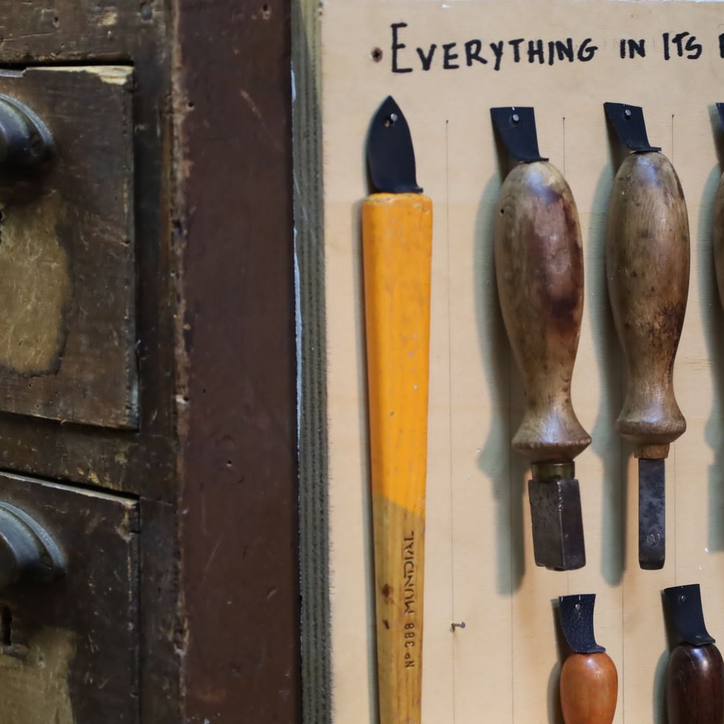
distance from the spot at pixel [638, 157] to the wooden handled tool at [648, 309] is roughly 5.4 cm
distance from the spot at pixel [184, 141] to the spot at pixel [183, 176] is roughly 1.2 cm
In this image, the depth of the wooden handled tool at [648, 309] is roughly 67.5 cm.
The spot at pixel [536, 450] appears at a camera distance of 66.4 cm.
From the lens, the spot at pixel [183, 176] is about 63.7 cm away.
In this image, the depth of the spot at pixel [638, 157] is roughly 67.9 cm.
